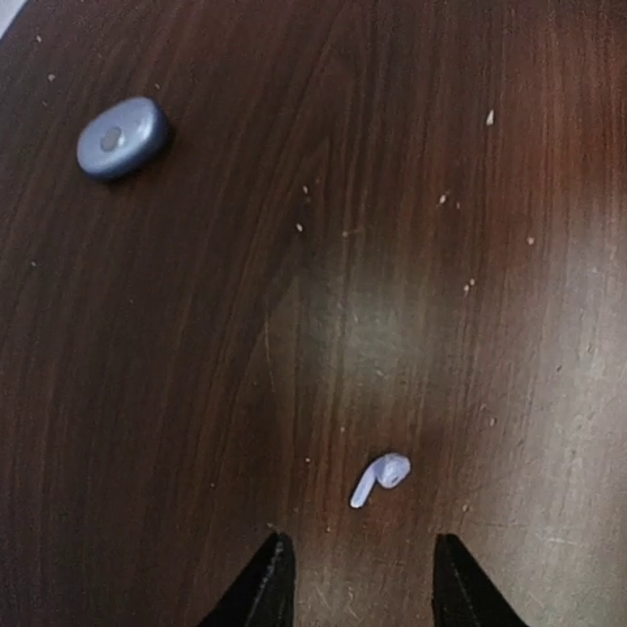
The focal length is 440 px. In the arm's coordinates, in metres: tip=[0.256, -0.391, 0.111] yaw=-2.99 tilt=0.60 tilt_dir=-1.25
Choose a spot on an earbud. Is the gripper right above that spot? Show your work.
Earbud: pixel (389, 469)
Going straight down, the gripper lands at: (388, 482)
Error right in the image ~ 0.001 m
Error up in the image ~ 0.006 m
Image right, in the arm's axes = (cos(yaw), sin(yaw)) = (cos(-2.99), sin(-2.99)) = (-0.989, -0.151)
Image up, in the arm's axes = (-sin(yaw), cos(yaw)) = (0.151, -0.989)
Move = error right * image right + error up * image up = 0.001 * (-0.989, -0.151) + 0.006 * (0.151, -0.989) = (0.000, -0.006) m
New position = tip + move = (0.256, -0.391) + (0.000, -0.006) = (0.256, -0.397) m
Length of the move = sqrt(0.000**2 + (-0.006)**2) = 0.006 m
Lined up (within 0.02 m)? 0.006 < 0.02, so yes
